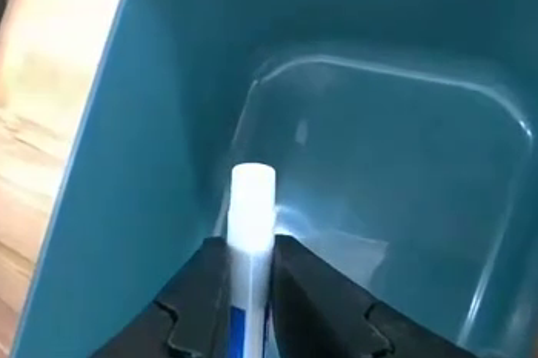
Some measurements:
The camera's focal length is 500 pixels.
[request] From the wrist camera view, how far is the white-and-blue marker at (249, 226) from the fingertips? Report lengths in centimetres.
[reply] 1.4cm.
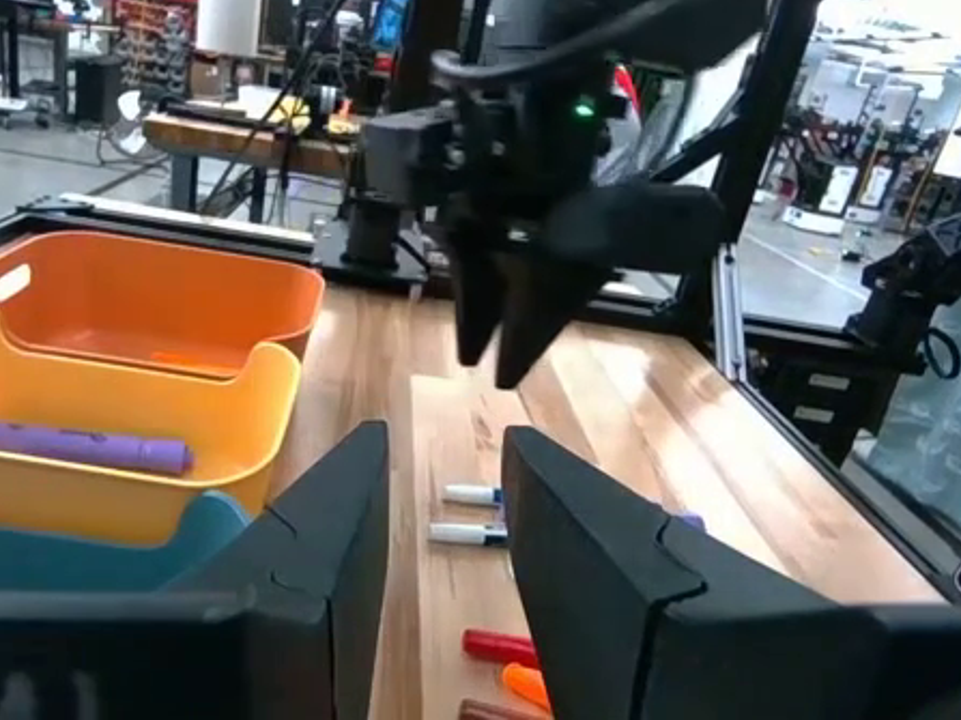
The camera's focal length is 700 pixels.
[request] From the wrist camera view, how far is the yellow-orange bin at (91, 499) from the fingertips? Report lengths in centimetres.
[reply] 20.7cm.
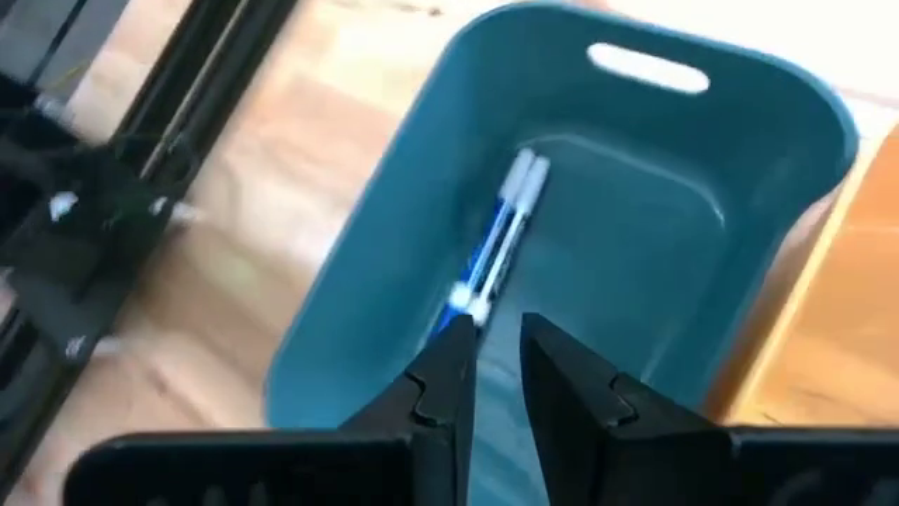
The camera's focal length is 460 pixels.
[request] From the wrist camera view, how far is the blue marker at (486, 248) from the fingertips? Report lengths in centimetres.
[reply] 12.3cm.
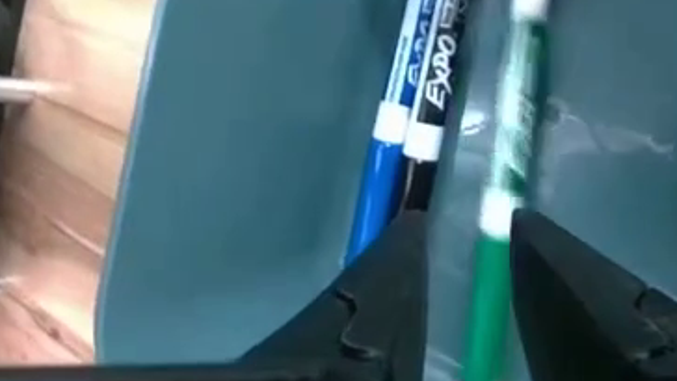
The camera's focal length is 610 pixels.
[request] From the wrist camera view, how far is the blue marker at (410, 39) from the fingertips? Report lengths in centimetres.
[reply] 8.7cm.
